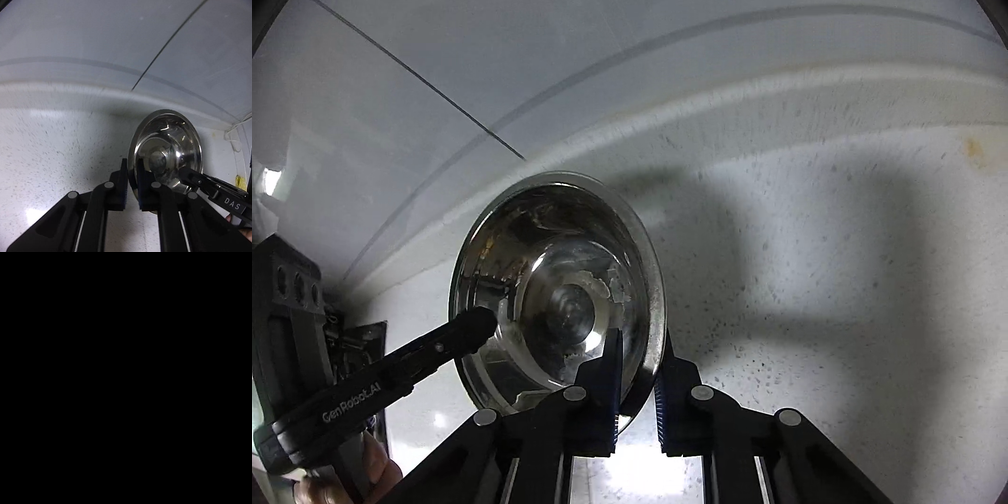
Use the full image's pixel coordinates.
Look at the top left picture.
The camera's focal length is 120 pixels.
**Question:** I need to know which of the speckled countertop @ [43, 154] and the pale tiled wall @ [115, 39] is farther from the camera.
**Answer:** speckled countertop

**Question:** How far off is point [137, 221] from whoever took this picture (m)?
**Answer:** 0.128

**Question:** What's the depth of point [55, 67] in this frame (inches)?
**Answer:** 3.5

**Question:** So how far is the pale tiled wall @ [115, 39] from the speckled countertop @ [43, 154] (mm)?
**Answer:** 149

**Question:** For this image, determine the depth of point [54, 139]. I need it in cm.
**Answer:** 13.5

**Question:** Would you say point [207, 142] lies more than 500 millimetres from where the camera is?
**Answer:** No

